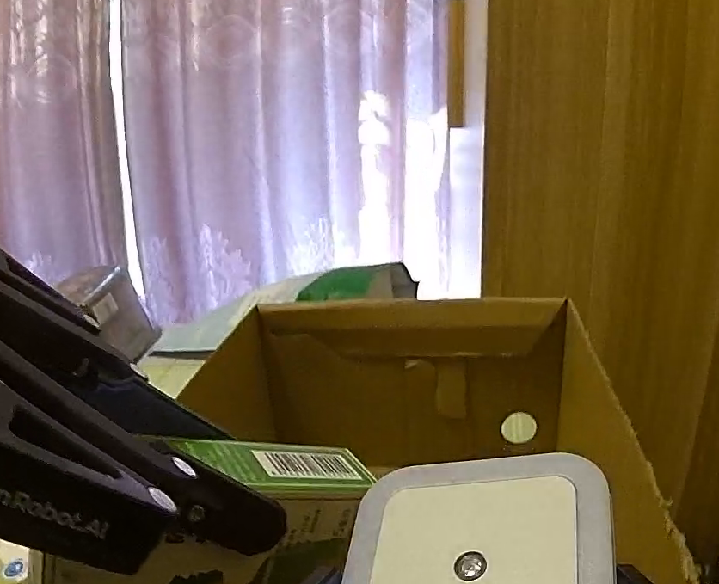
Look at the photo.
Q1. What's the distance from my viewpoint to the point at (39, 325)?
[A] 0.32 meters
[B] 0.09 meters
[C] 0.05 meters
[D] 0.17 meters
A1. D

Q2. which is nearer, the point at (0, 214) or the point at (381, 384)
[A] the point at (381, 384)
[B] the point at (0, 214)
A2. A

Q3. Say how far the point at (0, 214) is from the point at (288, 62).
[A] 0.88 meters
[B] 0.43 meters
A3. A

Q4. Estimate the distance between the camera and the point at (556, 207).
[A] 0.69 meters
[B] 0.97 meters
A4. A

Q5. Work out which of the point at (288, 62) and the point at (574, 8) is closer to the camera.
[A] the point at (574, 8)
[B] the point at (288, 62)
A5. A

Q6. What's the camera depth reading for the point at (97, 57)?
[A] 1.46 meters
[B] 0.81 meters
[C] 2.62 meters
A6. A

